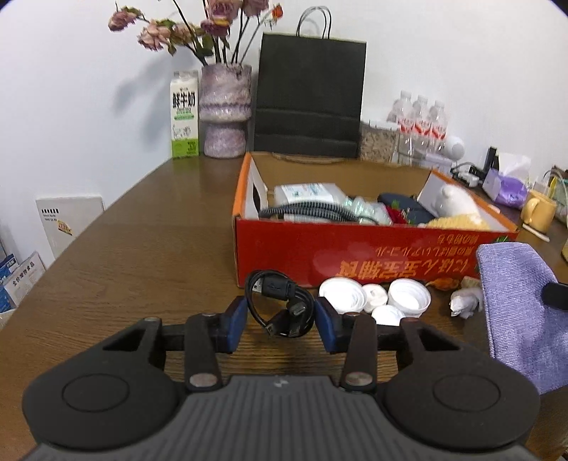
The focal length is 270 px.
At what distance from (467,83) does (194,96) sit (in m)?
0.828

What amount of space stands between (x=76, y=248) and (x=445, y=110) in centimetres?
96.1

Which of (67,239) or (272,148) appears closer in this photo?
(272,148)

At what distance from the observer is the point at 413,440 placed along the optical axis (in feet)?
0.120

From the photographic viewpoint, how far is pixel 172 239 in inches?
11.79

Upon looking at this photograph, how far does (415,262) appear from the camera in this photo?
0.227 metres

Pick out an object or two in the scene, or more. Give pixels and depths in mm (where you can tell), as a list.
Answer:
- coiled black USB cable (273, 284)
- box (355, 255): 216 mm
- crumpled paper (465, 301): 195 mm
- milk carton (185, 114): 586 mm
- black paper bag (309, 96): 561 mm

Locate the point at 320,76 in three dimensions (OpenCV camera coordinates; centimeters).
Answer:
(9.0, -37.7, 53.6)

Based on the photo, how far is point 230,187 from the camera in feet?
1.503

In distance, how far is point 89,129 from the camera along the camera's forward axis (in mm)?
666

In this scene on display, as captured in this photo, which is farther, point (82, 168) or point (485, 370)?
point (82, 168)

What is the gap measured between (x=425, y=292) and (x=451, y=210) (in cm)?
13.4

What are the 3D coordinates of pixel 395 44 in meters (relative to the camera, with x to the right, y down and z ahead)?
(0.326, -0.552, 0.557)

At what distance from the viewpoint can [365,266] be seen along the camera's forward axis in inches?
8.83

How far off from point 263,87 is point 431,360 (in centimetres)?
63.0

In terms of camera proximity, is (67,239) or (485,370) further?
(67,239)

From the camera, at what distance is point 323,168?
0.407 meters

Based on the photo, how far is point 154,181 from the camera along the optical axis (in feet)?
1.577
